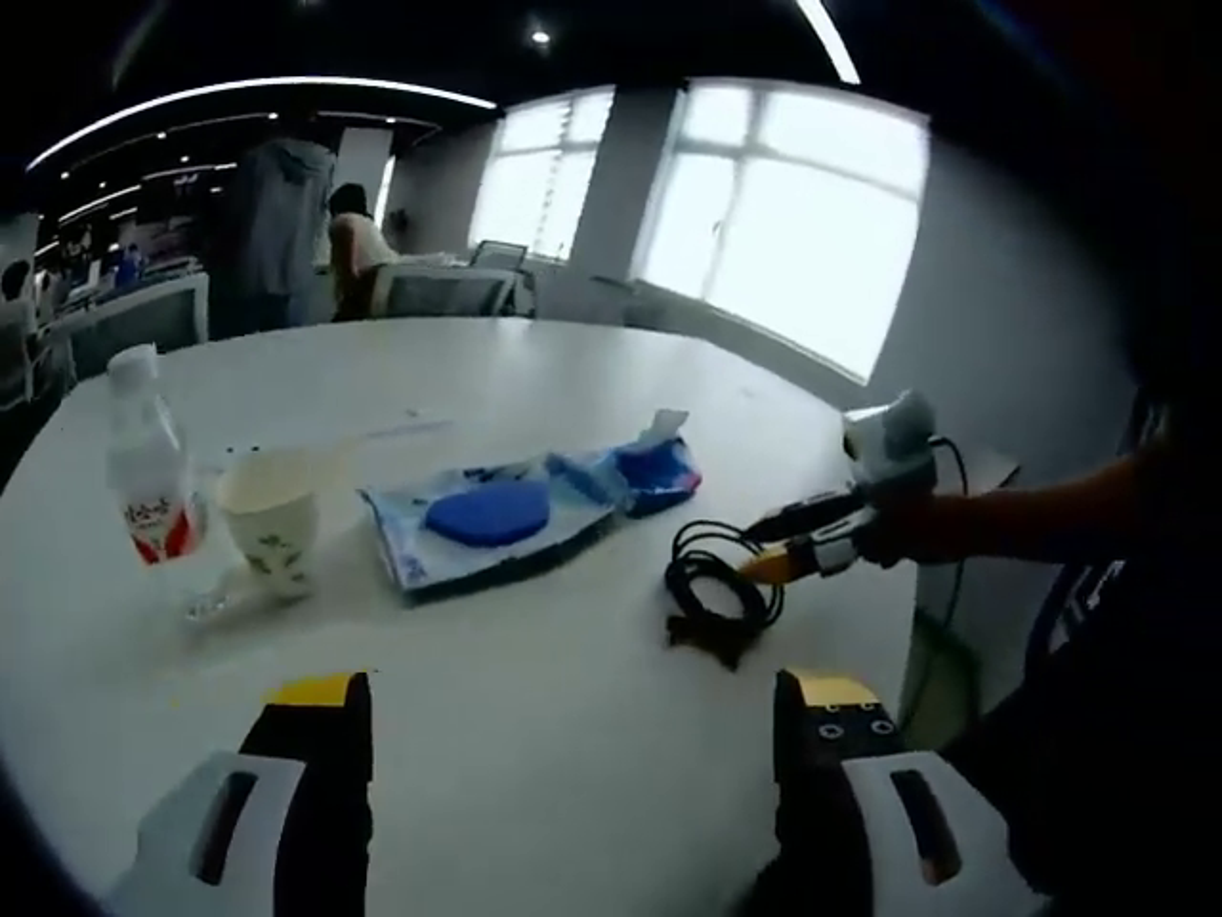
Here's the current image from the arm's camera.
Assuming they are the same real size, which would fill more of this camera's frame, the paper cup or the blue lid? the paper cup
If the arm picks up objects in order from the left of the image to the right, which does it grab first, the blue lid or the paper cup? the paper cup
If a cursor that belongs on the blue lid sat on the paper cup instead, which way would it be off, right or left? left
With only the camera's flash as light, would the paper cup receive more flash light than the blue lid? yes
